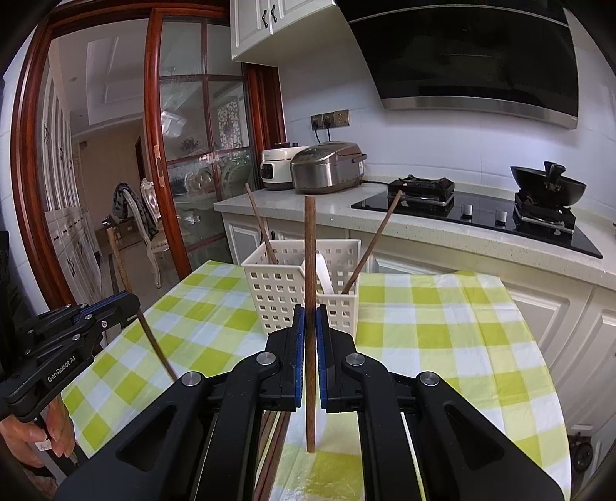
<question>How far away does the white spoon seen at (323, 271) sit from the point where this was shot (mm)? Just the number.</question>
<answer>337</answer>
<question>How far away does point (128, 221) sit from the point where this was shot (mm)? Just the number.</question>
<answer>4314</answer>
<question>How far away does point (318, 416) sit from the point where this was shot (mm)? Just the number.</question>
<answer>237</answer>
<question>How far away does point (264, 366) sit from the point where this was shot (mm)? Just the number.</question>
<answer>74</answer>
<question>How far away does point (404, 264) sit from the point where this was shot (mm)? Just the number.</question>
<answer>612</answer>
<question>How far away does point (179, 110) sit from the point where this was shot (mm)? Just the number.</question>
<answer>982</answer>
